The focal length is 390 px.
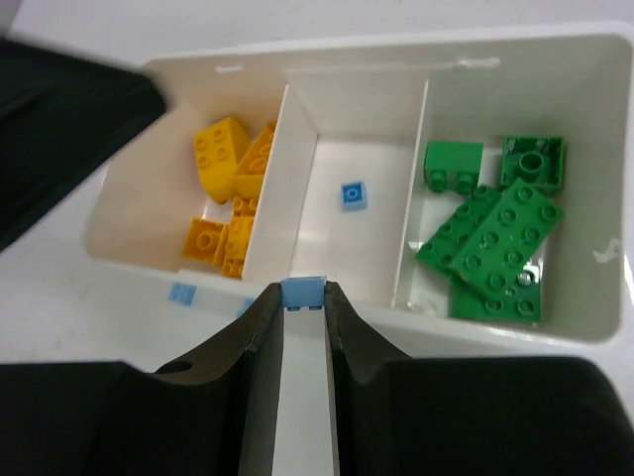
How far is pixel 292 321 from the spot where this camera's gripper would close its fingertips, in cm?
13.5

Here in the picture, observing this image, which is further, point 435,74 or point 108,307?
point 108,307

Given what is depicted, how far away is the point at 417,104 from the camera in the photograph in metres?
0.238

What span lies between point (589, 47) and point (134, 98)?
7.43 inches

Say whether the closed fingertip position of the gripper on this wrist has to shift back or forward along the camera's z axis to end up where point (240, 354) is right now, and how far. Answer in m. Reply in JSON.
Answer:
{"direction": "back", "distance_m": 0.067}

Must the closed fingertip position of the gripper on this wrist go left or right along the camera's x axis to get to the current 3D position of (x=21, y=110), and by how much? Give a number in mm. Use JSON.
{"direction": "left", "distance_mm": 73}

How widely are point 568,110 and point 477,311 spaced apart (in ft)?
0.390

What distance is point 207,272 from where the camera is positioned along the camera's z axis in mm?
304

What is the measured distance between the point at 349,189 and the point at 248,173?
72 millimetres

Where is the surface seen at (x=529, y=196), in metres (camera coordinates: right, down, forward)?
(0.114, -0.024, 0.211)

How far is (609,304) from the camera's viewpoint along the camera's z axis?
0.483ft

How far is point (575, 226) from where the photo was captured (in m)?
0.194

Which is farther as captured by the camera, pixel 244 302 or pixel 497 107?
pixel 244 302

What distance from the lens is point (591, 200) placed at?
17.7 centimetres

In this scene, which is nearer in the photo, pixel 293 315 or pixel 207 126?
pixel 293 315

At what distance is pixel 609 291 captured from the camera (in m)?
0.149

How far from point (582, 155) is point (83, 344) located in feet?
1.272

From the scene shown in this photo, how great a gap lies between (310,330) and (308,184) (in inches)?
4.18

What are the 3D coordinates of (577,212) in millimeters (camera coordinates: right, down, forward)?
(129, -14, 194)

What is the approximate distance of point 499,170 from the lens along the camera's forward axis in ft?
0.822

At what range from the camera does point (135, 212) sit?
26.4 cm

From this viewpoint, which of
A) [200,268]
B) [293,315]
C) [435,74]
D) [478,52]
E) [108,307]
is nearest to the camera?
[478,52]

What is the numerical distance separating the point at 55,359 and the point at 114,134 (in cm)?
31.1

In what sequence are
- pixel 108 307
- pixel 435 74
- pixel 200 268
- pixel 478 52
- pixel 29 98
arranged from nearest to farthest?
pixel 29 98 < pixel 478 52 < pixel 435 74 < pixel 200 268 < pixel 108 307

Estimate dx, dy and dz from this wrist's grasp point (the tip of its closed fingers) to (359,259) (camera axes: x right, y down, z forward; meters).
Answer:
(0.033, -0.007, 0.120)

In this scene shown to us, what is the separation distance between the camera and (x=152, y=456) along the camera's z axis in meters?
0.042

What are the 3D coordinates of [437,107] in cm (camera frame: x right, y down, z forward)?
(7.1, -8.0, 23.4)
